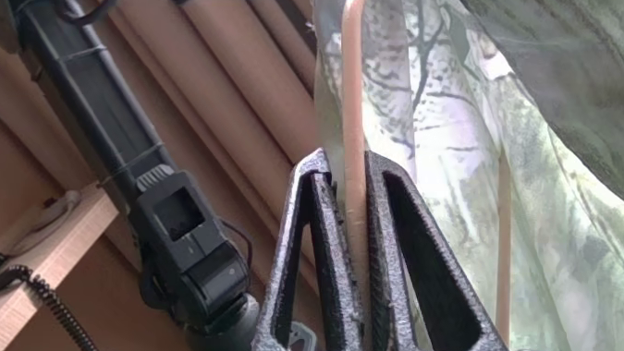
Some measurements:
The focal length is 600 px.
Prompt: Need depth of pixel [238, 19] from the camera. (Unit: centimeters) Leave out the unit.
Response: 114.3

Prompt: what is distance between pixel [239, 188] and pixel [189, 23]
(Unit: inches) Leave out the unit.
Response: 14.3

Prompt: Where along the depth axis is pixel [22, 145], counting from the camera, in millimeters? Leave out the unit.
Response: 1433

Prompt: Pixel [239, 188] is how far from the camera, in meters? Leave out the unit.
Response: 1.313

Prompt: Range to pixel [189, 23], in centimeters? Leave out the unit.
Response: 118.7

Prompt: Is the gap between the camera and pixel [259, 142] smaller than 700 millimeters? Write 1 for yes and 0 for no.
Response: 0

